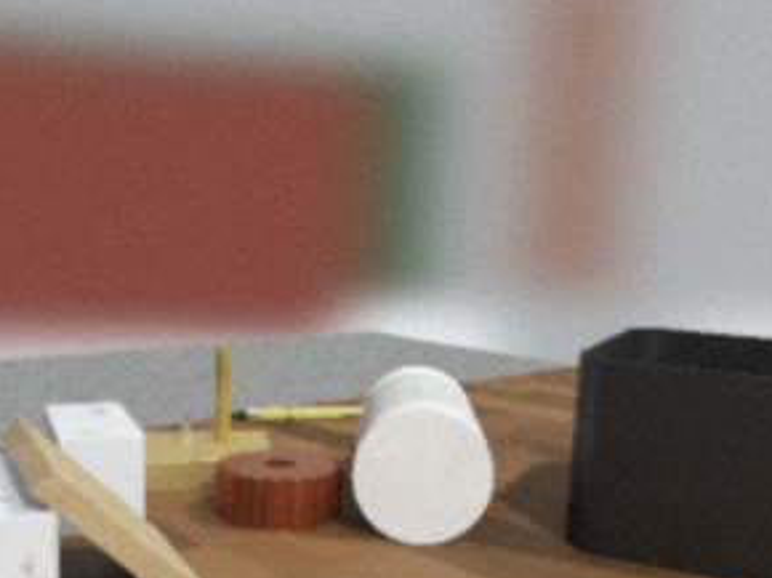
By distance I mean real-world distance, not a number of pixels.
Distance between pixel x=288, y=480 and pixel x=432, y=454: 6.5 cm
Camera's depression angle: 5°
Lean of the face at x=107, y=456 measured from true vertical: 0°
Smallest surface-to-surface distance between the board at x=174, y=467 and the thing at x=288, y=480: 1.0 cm
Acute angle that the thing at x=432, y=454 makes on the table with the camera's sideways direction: 90°
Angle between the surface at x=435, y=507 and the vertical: 0°
